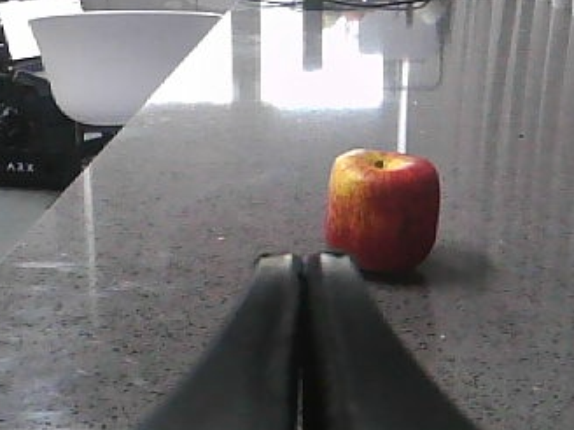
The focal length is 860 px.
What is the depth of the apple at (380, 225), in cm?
51.5
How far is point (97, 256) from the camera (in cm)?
53.6
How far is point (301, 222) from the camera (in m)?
0.592
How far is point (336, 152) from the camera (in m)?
0.754
